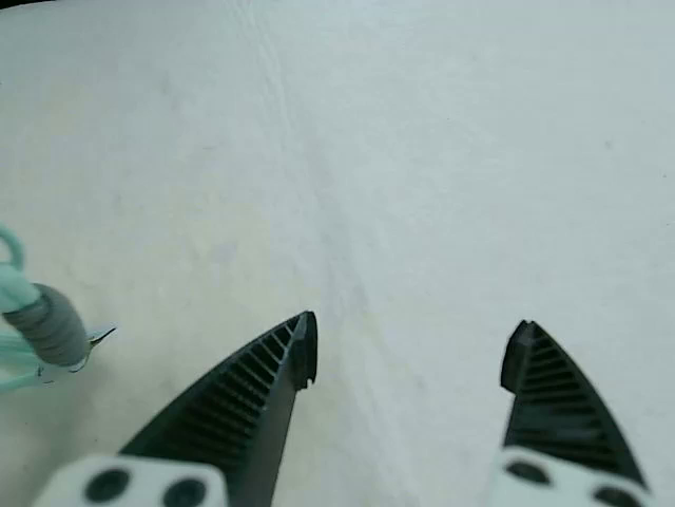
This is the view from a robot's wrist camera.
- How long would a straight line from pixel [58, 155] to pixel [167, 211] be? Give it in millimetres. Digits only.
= 81
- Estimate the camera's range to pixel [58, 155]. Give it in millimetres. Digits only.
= 280
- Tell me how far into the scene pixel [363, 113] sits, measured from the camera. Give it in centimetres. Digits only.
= 30.4
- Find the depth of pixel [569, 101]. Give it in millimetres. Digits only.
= 317
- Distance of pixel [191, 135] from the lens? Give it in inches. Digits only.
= 11.4
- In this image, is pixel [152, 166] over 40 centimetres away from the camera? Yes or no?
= No
